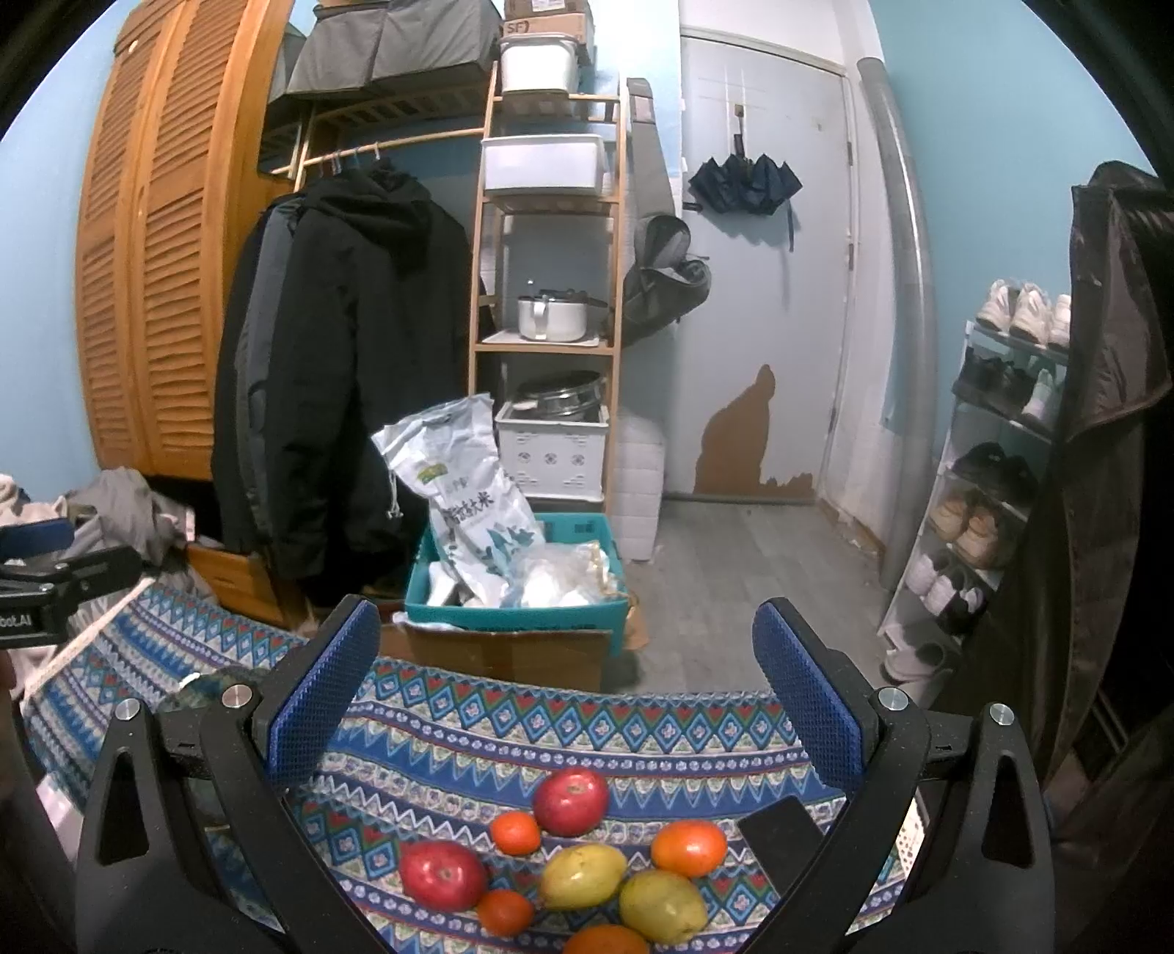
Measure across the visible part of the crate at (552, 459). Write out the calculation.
True size: about 16.3 cm
Opposite edges: (549, 498), (552, 420)
Size in the image = sqrt((552 - 549)^2 + (498 - 420)^2) = 78 px
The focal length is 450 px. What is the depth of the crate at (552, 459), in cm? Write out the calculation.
Depth = focal length * true size / size in the image = 450 * 16.3 / 78 = 94.0 cm
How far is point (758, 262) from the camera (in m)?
1.456
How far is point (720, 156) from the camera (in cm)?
130.4
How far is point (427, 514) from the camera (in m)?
0.826
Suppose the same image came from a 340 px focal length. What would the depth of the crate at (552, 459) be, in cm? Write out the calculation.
Depth = focal length * true size / size in the image = 340 * 16.3 / 78 = 71.1 cm
